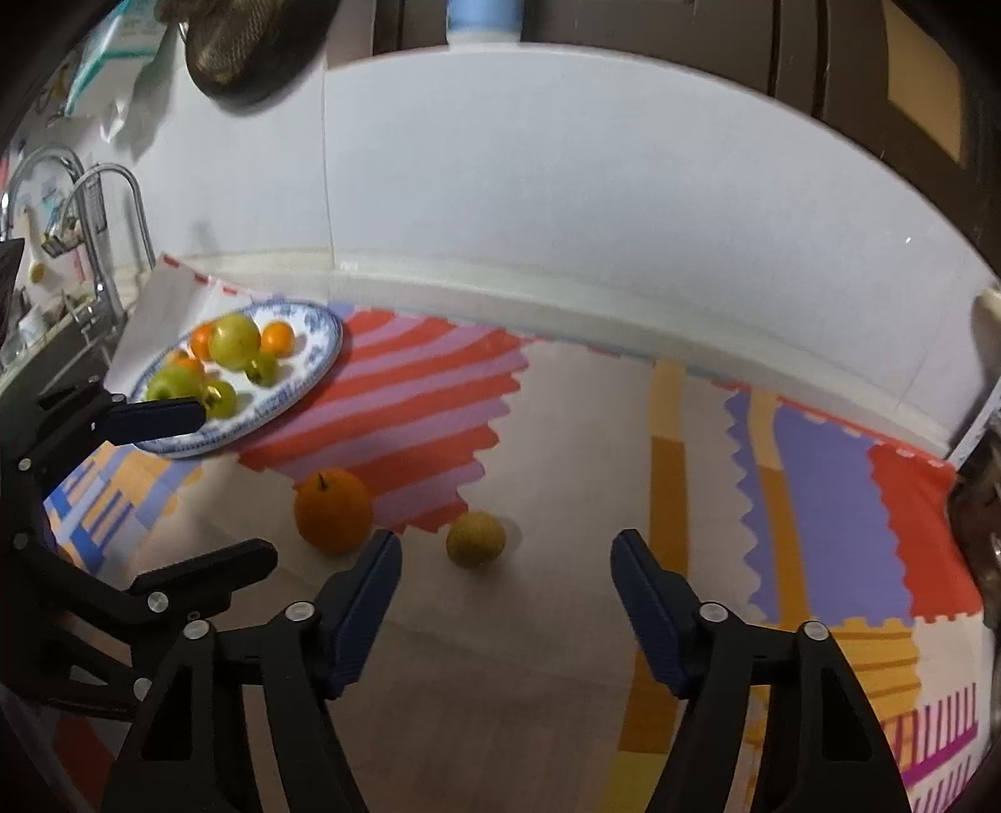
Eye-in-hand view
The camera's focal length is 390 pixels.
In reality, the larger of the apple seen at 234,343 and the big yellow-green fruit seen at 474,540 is the apple.
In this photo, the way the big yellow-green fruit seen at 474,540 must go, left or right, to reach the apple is left.
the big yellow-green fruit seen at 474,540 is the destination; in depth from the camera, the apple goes closer
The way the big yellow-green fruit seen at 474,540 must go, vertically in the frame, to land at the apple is up.
